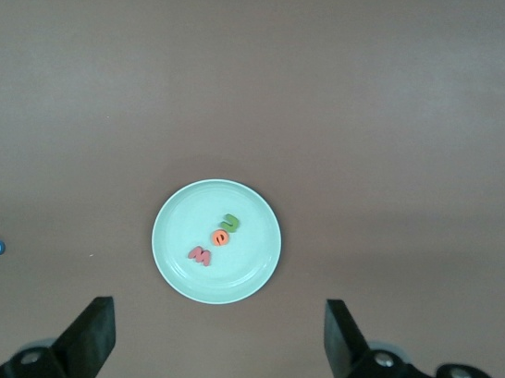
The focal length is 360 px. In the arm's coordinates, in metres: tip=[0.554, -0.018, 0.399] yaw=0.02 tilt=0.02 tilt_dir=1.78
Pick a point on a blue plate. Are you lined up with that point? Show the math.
Blue plate: pixel (242, 263)
Going straight down, the gripper lands at: (238, 191)
Gap right in the picture ≈ 0.006 m
Gap up in the picture ≈ -0.118 m
Picture right, in the arm's axes = (cos(yaw), sin(yaw)) = (cos(0.02), sin(0.02)) = (1.000, 0.020)
Picture up, in the arm's axes = (-sin(yaw), cos(yaw)) = (-0.020, 1.000)
Move = gap right × picture right + gap up × picture up = 0.006 × (1.000, 0.020) + (-0.118) × (-0.020, 1.000) = (0.008, -0.118) m
Target = tip + move = (0.554, -0.018) + (0.008, -0.118) = (0.562, -0.136) m
Length of the move = √(0.008² + (-0.118)²) = 0.118 m
Lined up (within 0.02 m)? 0.118 ≥ 0.02, so no
